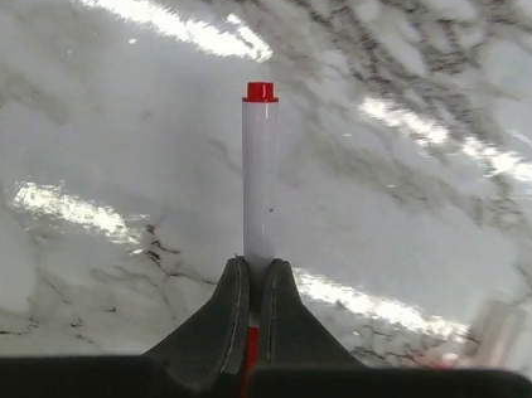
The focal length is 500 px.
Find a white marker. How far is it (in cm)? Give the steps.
Position in the image: (260, 106)
Edges: (260, 82), (260, 284)
Apparent size = 284 - 82 = 202 px
True size: about 5.3 cm
Depth = focal length * true size / apparent size = 500 * 5.3 / 202 = 13.1 cm
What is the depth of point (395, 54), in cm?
17.5
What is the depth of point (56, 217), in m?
0.173
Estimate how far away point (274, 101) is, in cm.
12.8
